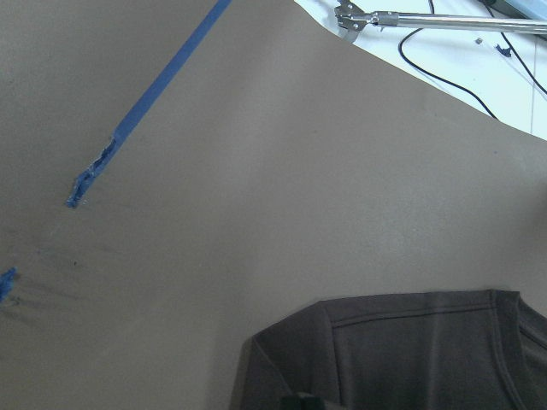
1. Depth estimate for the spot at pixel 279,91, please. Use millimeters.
The depth is 325 mm.
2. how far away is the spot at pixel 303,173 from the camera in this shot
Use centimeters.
Maybe 29.7 cm.
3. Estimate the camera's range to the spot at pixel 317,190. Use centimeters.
Estimated at 29.4 cm.
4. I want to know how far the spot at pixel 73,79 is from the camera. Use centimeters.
Looks like 28.0 cm.
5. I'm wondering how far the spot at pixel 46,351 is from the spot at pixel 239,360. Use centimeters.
Roughly 10.3 cm.
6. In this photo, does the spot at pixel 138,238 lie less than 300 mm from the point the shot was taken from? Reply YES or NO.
YES
